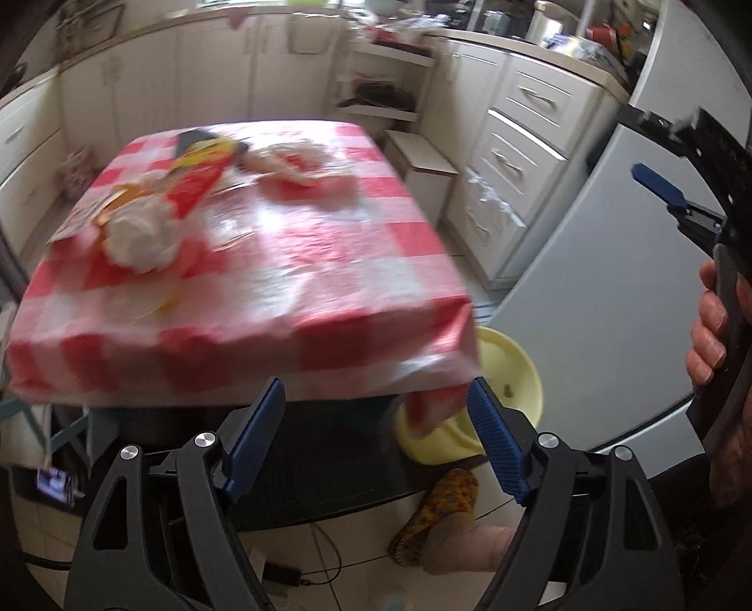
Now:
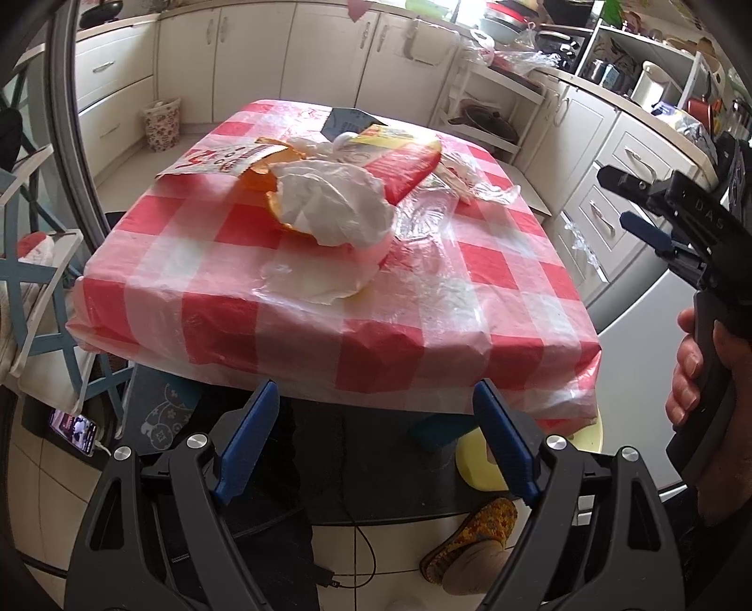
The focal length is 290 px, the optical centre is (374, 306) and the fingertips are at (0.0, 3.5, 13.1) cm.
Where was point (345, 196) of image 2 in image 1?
[149, 225]
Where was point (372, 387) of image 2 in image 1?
[199, 386]
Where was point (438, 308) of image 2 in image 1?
[240, 302]
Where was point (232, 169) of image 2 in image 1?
[89, 224]
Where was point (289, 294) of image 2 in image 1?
[124, 321]
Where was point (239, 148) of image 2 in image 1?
[94, 204]
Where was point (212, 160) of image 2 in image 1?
[77, 220]
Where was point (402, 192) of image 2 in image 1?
[187, 207]
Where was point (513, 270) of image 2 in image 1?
[346, 242]
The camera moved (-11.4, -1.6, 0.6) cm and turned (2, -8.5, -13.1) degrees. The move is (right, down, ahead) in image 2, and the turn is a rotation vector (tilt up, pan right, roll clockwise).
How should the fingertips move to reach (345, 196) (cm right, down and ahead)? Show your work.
In image 1: (149, 225)
Lens distortion: too large to triangulate
Estimated depth ≈ 19.0 cm
Right of the camera ≈ -2.0 cm
Down from the camera ≈ -7.6 cm
Offset = (right, down, depth) − fingertips = (-2.0, -7.6, 19.0) − (0.0, 3.5, 13.1) = (-2.0, -11.1, 5.9) cm
Would the fingertips close on that exact spot? no
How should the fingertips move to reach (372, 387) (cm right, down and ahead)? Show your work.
In image 1: (199, 386)
Lens distortion: too large to triangulate
Estimated depth ≈ 19.5 cm
Right of the camera ≈ -0.1 cm
Down from the camera ≈ 5.6 cm
Offset = (right, down, depth) − fingertips = (-0.1, 5.6, 19.5) − (0.0, 3.5, 13.1) = (-0.1, 2.1, 6.4) cm
Would the fingertips close on that exact spot? no
